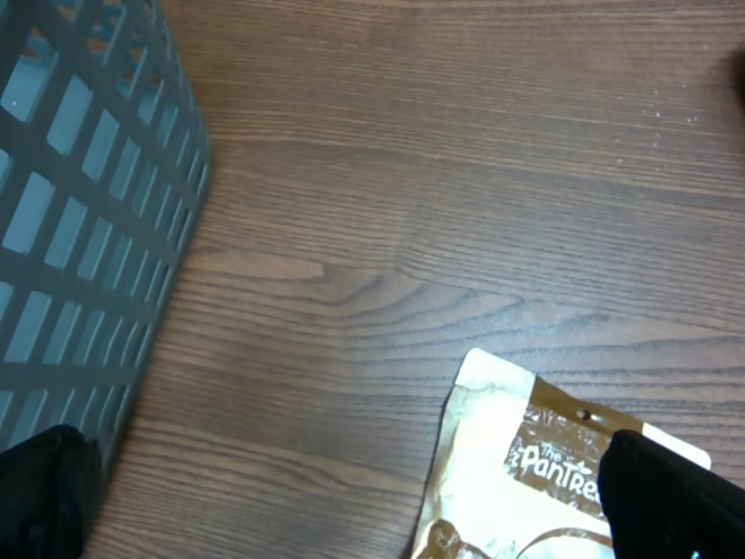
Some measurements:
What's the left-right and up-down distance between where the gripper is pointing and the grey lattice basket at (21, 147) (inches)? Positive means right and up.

(-4.0, 1.5)

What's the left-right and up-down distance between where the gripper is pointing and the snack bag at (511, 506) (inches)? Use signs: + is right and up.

(4.2, -7.3)

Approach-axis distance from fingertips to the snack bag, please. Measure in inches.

5.6

